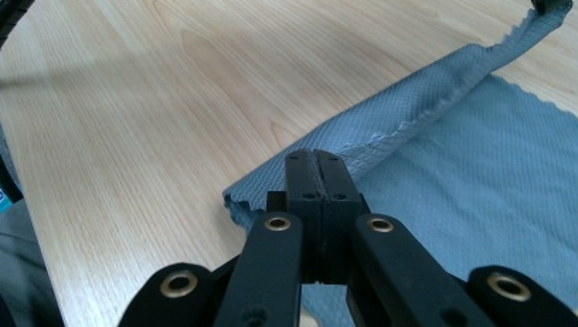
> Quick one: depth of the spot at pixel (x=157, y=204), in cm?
about 16.4 centimeters
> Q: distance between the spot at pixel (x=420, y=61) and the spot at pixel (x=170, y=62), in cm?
about 20.1 centimeters
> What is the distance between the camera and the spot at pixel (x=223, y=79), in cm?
about 22.6 centimeters
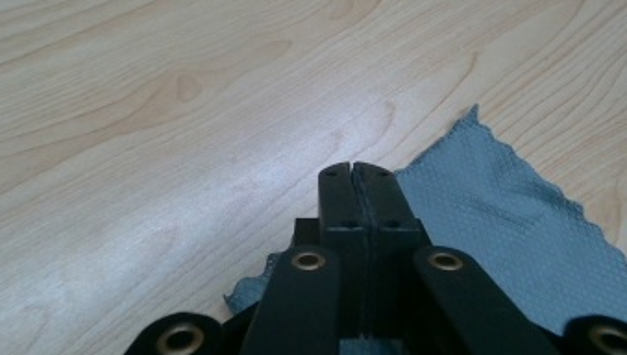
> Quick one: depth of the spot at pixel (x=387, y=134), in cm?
about 19.2 centimeters
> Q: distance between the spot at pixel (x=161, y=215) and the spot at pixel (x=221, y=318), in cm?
about 4.8 centimeters
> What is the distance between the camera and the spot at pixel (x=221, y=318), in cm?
about 14.6 centimeters
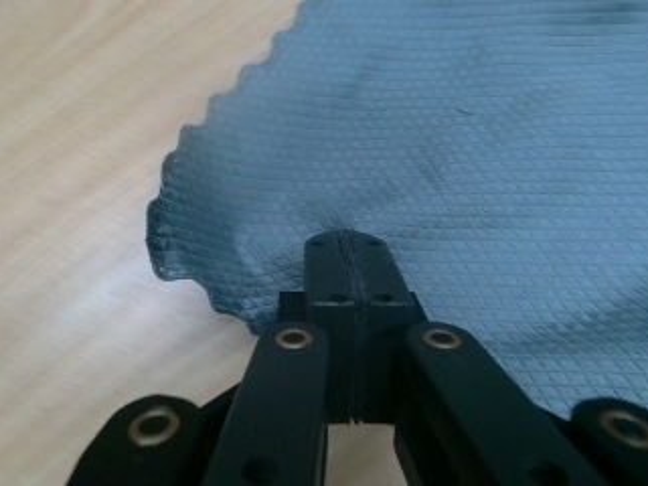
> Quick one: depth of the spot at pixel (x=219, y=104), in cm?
about 11.0 centimeters
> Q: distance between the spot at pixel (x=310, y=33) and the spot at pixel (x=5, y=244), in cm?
about 10.4 centimeters
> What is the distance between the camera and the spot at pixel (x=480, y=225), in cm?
about 10.1 centimeters
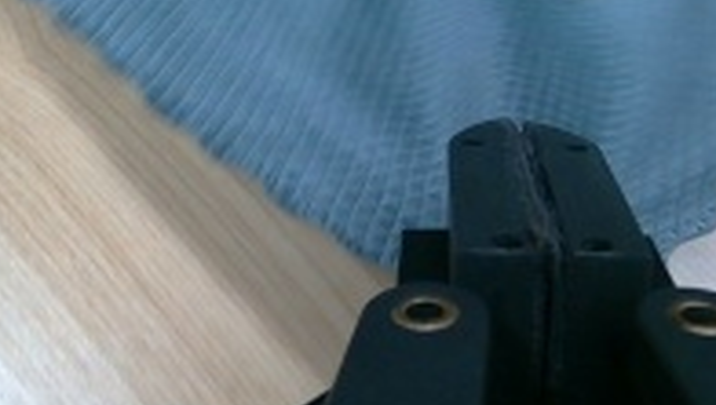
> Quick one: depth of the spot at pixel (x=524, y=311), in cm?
about 8.0 centimeters
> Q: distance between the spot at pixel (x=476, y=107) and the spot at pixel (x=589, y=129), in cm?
about 2.0 centimeters
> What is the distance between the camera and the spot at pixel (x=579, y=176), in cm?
about 9.2 centimeters
